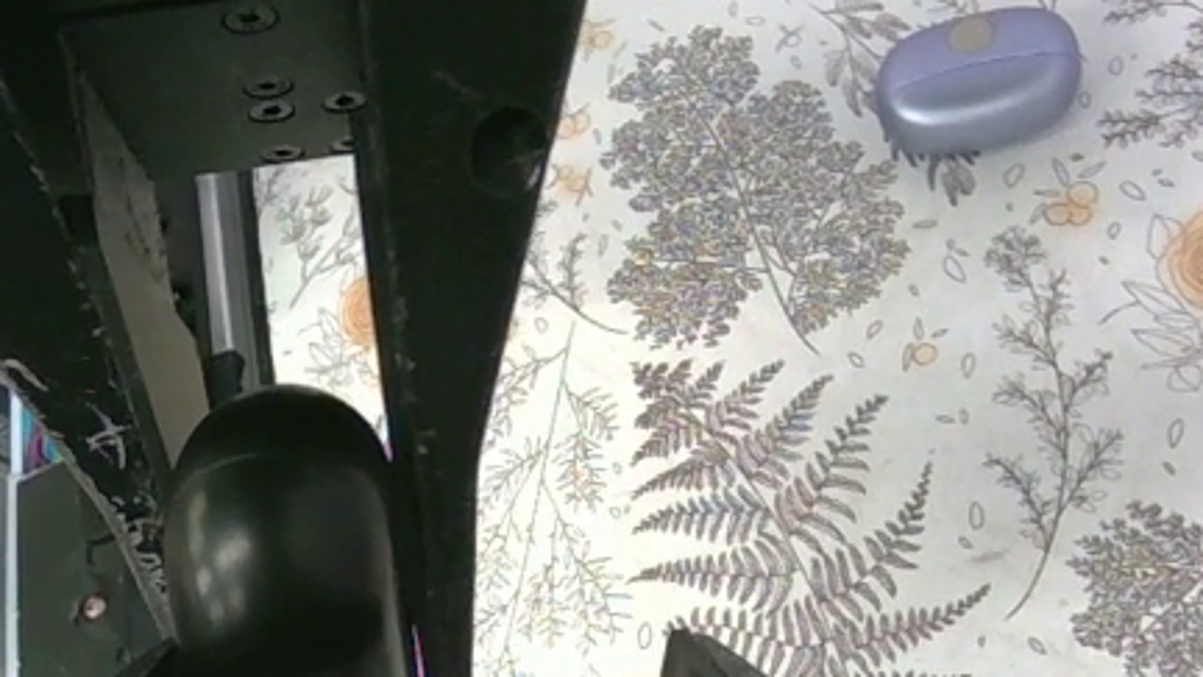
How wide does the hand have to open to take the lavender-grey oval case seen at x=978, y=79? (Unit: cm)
4.5 cm
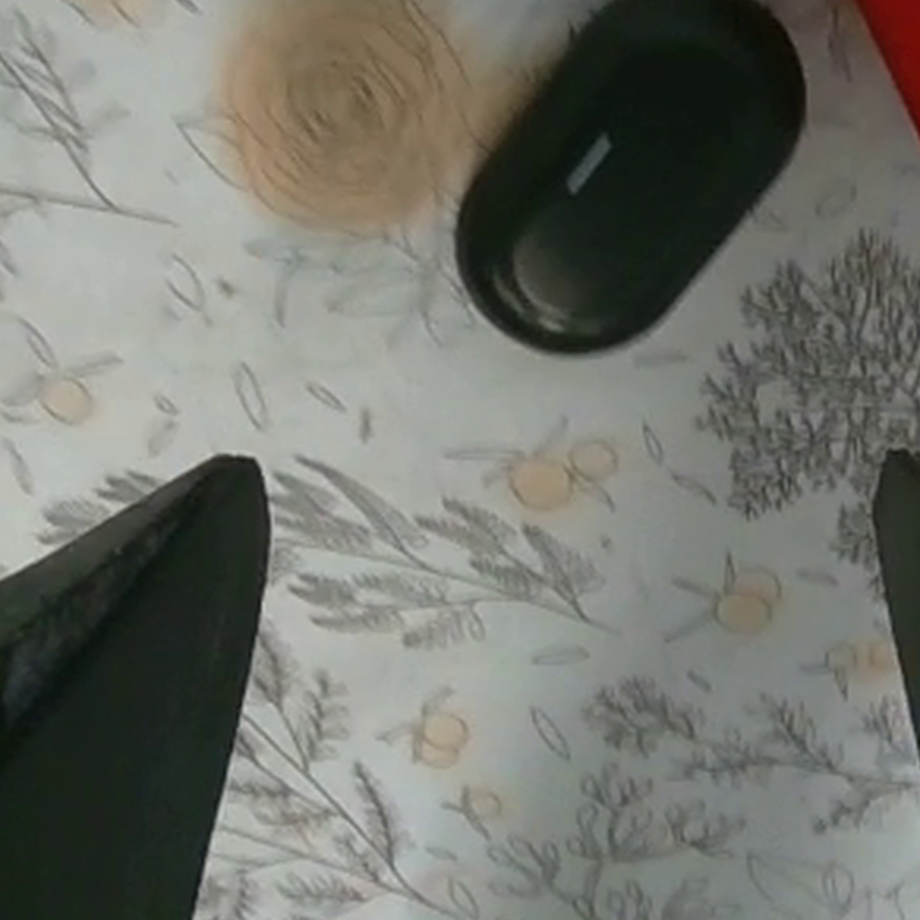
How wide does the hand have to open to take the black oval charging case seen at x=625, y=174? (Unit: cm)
3.7 cm
